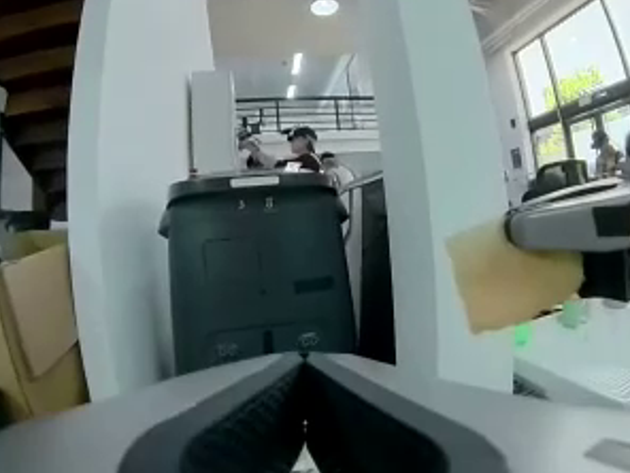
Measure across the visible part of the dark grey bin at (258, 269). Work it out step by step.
Real span ~ 52.8 cm
Edge pixels: (170, 277), (345, 256)
Span in pixels = sqrt((345 - 170)**2 + (277 - 256)**2) = 176 px
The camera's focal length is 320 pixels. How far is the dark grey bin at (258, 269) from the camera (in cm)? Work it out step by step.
Distance = focal length * real span / span in pixels = 320 * 52.8 / 176 = 96.0 cm
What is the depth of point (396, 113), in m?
0.76
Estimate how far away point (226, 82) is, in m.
2.06
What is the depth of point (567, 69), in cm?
534.3
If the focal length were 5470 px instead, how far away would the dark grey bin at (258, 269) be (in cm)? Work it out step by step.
Distance = focal length * real span / span in pixels = 5470 * 52.8 / 176 = 1641.0 cm
